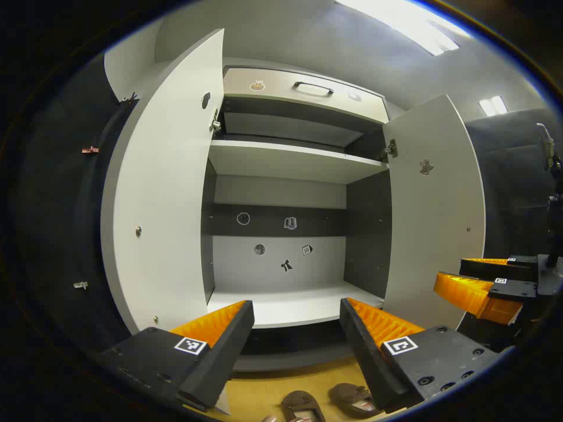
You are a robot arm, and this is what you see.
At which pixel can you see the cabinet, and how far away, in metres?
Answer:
column 298, row 176, 0.637 m
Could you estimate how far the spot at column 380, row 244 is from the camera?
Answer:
0.493 m
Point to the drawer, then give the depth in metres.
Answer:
column 298, row 91, 0.439 m
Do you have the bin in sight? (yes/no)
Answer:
No
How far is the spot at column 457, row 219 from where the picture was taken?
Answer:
0.246 m
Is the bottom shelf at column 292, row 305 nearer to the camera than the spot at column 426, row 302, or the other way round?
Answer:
The spot at column 426, row 302
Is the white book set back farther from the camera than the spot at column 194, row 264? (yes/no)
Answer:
Not visible
